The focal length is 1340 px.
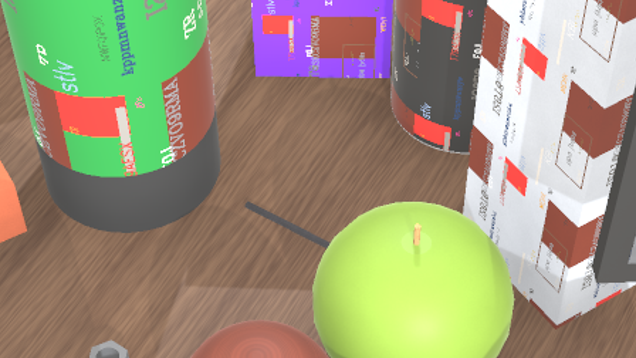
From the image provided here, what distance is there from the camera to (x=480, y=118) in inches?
22.56

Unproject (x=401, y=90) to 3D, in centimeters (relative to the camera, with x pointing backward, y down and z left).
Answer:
(-65.7, -4.3, -4.0)

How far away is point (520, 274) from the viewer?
0.60m

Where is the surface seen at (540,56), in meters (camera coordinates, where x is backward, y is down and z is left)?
(-0.514, -0.046, -0.084)

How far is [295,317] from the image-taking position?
23.67 inches

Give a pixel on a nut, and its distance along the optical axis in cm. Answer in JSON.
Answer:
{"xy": [105, 354], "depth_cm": 58.4}

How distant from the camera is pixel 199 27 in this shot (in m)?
0.58

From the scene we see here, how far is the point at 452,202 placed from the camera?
0.65m

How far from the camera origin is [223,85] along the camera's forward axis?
70.1cm

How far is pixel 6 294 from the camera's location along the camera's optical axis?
611mm

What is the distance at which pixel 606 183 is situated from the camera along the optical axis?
1.743ft
